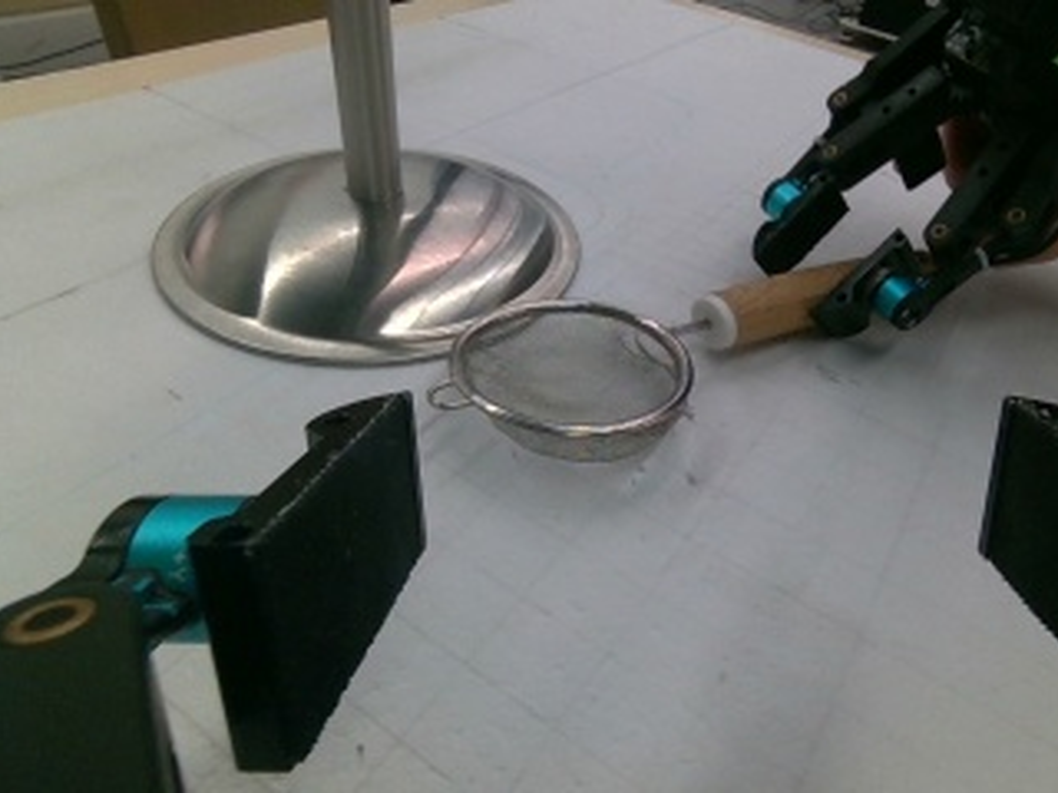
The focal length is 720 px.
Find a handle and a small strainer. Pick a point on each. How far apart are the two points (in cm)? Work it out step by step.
Handle: at (755, 312), depth ≈ 23.9 cm
Small strainer: at (576, 371), depth ≈ 23.0 cm
Gap across the image ≈ 6.2 cm
Depth gap = 23.9 − 23.0 = 0.9 cm
Total distance = √(gap across the image² + depth gap²) = √(6.2² + 0.9²) = 6.3 cm
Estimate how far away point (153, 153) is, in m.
0.295
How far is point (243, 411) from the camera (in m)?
0.198
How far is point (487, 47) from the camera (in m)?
0.447
